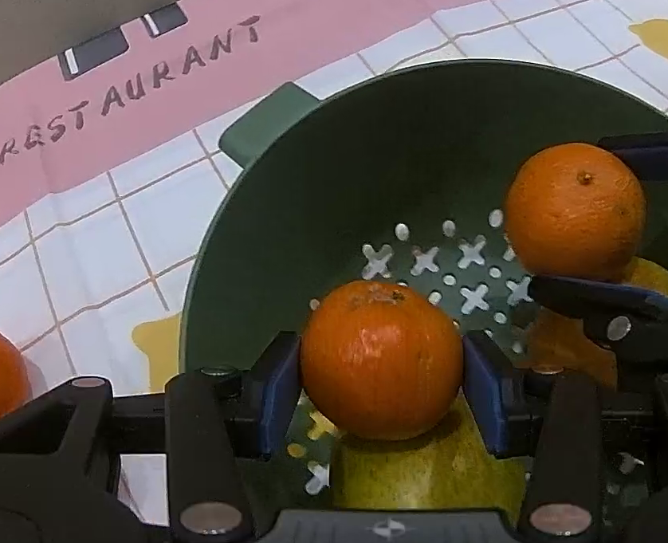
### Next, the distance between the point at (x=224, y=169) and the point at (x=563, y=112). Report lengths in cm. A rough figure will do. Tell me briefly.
16 cm

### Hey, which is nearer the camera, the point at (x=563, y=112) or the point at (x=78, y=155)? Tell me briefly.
The point at (x=563, y=112) is the nearer one.

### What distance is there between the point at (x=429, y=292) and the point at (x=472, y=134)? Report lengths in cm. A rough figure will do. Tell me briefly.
About 7 cm, straight-line.

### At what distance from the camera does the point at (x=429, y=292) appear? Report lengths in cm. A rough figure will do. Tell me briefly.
Estimated at 25 cm.

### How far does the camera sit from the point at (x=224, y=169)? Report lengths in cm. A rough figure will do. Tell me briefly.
Approximately 28 cm.

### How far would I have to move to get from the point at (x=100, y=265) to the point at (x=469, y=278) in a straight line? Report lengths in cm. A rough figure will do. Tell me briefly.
The distance is about 16 cm.

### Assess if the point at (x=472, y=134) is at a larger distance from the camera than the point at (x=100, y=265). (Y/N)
N

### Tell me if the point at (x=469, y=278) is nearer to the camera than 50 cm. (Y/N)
Y

